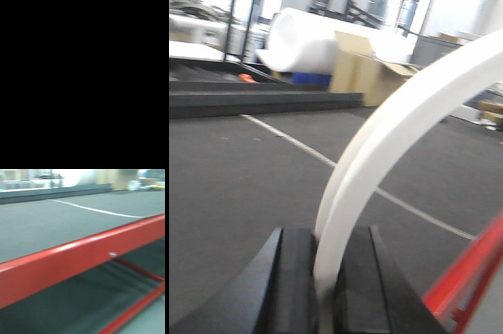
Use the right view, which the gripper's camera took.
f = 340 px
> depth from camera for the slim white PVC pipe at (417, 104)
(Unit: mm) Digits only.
88
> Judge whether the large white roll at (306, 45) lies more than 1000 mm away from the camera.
yes
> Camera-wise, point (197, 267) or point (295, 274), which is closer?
point (295, 274)
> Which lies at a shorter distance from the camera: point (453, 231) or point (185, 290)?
point (185, 290)
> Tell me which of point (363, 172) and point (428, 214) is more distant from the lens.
point (428, 214)
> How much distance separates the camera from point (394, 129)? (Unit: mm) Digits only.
89
